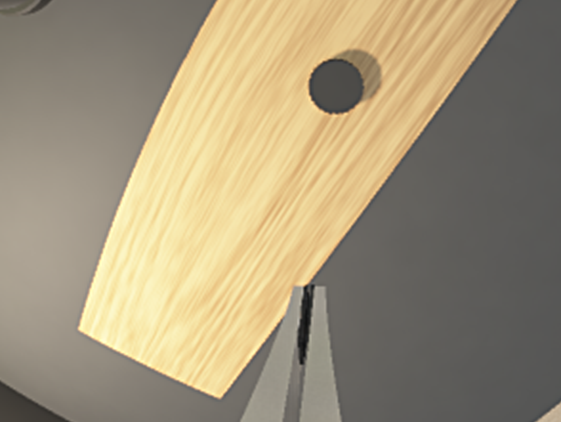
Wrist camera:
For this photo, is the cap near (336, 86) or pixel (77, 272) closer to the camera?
The cap near (336, 86)
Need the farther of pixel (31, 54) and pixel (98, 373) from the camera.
Pixel (98, 373)
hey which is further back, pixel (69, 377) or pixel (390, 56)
Pixel (69, 377)
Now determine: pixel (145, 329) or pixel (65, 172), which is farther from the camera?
Pixel (145, 329)
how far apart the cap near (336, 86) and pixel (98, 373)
484 millimeters
